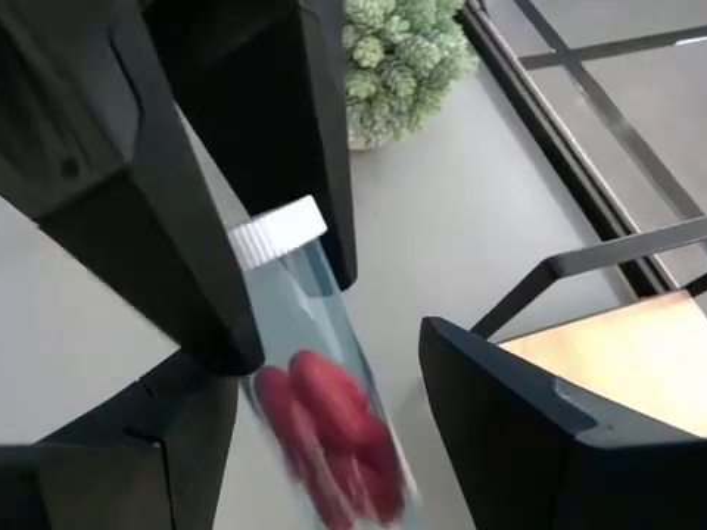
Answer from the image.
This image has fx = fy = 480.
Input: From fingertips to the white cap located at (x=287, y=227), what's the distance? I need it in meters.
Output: Around 0.043m
